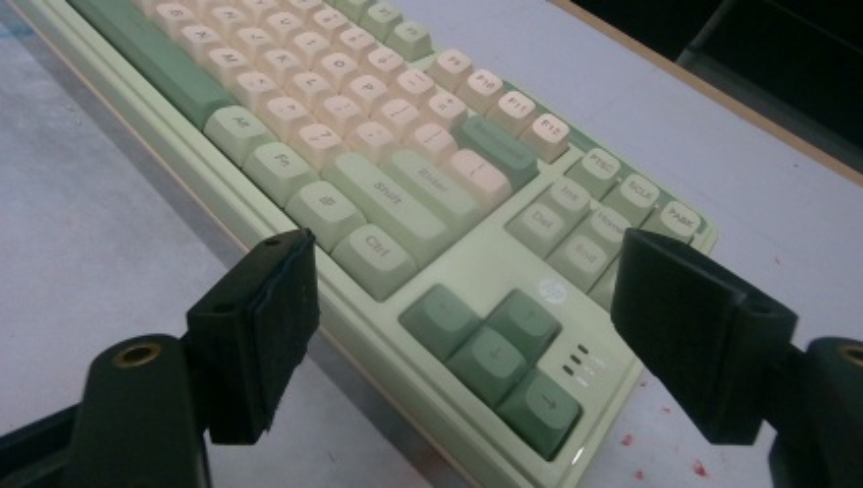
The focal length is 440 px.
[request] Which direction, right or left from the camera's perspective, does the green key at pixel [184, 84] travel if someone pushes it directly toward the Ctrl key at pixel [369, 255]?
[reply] right
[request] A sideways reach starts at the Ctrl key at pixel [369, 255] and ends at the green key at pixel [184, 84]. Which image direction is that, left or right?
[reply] left
